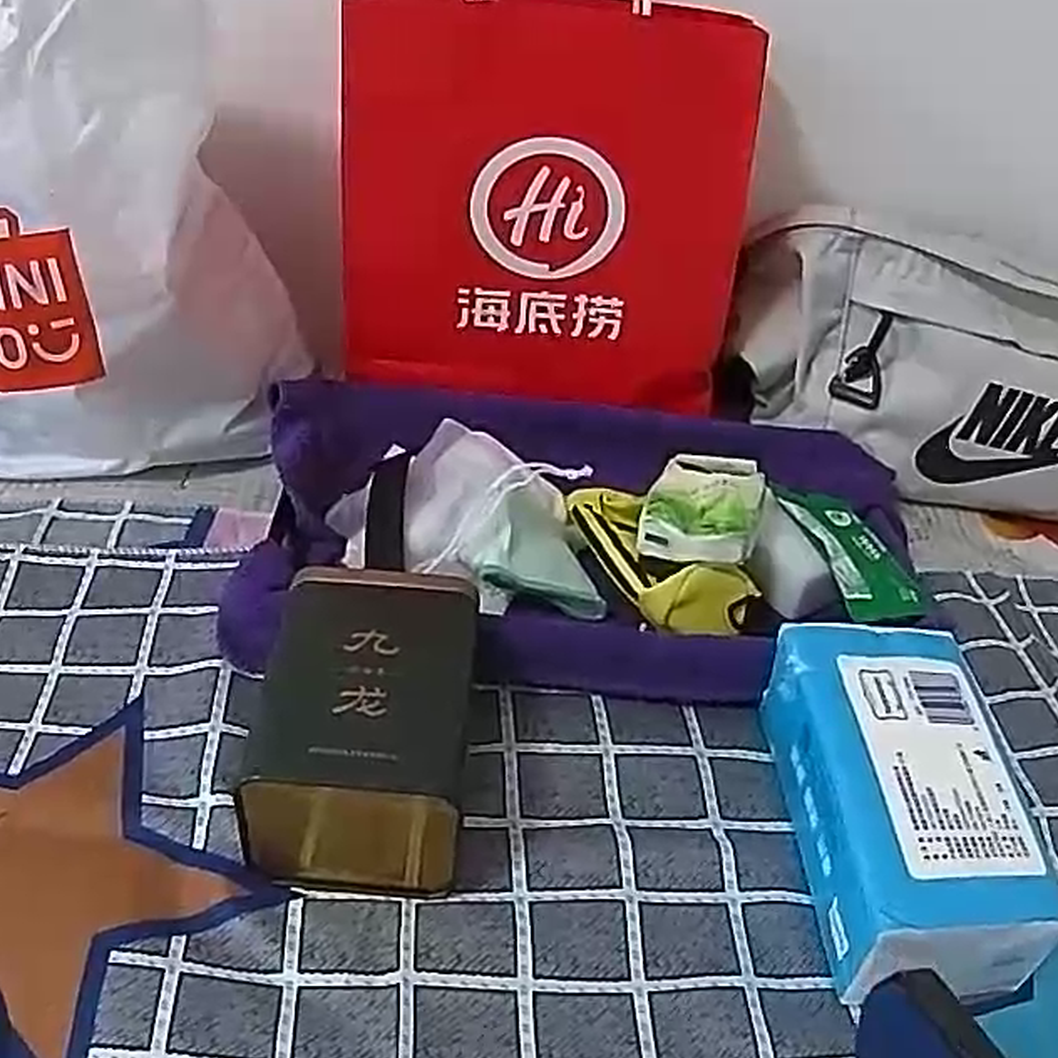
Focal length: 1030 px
Sweeping your eyes across from the right edge, would the grey Nike bag @ 988,377 be seen before or after the midpoint?
before

Does the white Miniso bag @ 51,226 appear somewhere other than left of the photo's centre?
no

If this photo were printed and then turned round through a half circle, which side would the green wipes pack be on, right or left?
left

